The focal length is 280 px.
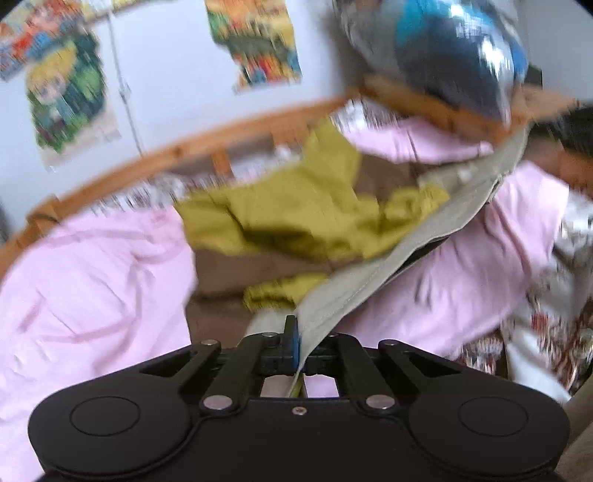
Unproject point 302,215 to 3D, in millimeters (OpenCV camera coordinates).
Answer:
(2, -55, 408)

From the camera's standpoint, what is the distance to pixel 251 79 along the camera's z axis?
2.368 feet

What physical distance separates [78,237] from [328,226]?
0.489 metres

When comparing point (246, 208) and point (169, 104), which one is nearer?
point (246, 208)

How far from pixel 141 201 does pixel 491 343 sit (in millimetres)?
755

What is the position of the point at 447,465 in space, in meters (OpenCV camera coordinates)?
(0.028, 0.040, 0.034)

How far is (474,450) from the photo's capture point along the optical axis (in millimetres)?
36

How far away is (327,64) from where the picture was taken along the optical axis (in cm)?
79.1

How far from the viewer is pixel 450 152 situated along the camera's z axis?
1.938ft

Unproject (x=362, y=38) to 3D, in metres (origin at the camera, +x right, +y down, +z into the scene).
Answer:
(0.177, -0.611, 0.592)

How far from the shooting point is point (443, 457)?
0.120 ft

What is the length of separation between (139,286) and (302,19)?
923mm

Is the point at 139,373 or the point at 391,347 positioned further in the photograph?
the point at 391,347

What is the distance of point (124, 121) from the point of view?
1.983 ft

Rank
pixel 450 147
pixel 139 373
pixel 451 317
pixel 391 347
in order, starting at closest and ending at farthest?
pixel 139 373
pixel 391 347
pixel 451 317
pixel 450 147

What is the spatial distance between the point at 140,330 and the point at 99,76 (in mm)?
711

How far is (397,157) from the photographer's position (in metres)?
0.624

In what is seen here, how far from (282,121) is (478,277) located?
69.4 centimetres

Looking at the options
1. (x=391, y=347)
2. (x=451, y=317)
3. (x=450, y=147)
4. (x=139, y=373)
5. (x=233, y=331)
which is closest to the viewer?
(x=139, y=373)

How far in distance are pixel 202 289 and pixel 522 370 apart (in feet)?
1.501

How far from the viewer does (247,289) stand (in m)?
0.400

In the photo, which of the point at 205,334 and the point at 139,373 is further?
the point at 205,334

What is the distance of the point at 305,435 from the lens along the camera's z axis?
4.8 centimetres
